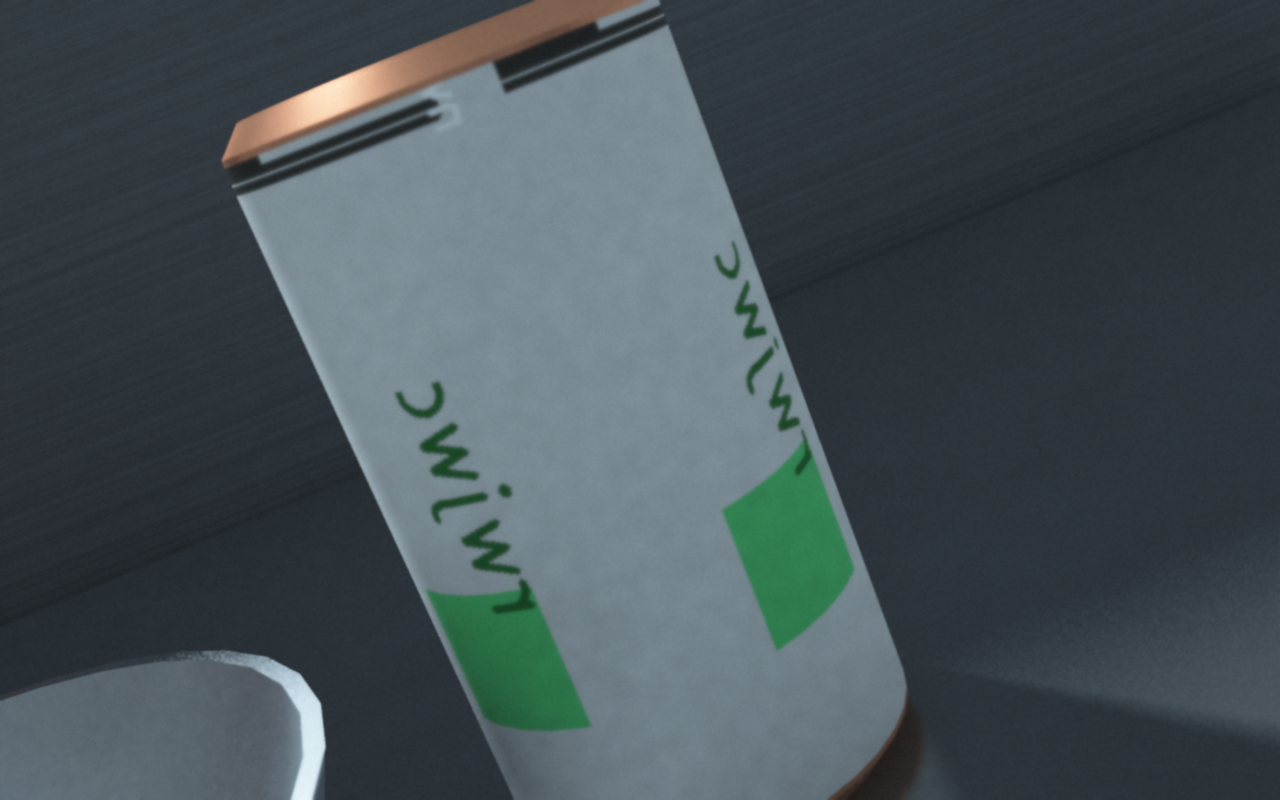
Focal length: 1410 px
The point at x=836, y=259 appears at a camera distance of 540 mm.
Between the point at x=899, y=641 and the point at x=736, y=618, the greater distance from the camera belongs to the point at x=899, y=641.
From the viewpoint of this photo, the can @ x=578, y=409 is 182 mm away.
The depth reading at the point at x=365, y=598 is 377 mm.
